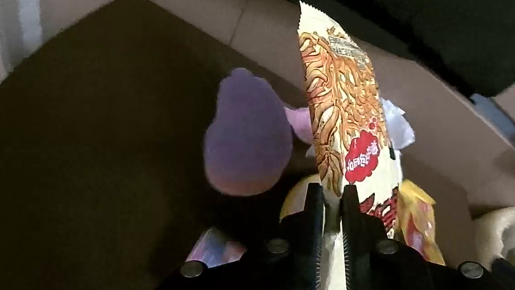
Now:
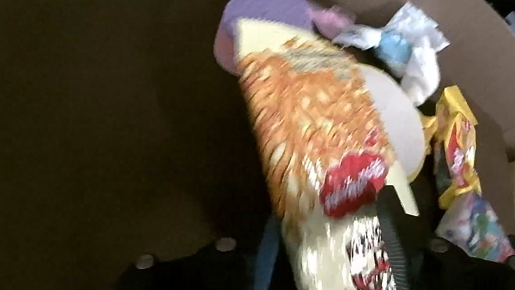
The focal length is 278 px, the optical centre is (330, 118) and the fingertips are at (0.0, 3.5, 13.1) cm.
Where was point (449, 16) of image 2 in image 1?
[415, 104]
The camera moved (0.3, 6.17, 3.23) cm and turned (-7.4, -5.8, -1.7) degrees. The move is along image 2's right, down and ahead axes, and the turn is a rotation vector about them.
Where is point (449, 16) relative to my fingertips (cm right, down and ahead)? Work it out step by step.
Match in image 1: (415, 104)
Lens distortion: too large to triangulate
Depth by eye ≈ 28.1 cm
Right of the camera ≈ 13.6 cm
Down from the camera ≈ -11.6 cm
From the fingertips = (right, down, depth) - fingertips = (13.6, -11.6, 28.1) - (0.0, 3.5, 13.1) = (13.6, -15.1, 15.0) cm
Is that point where the fingertips would close? no
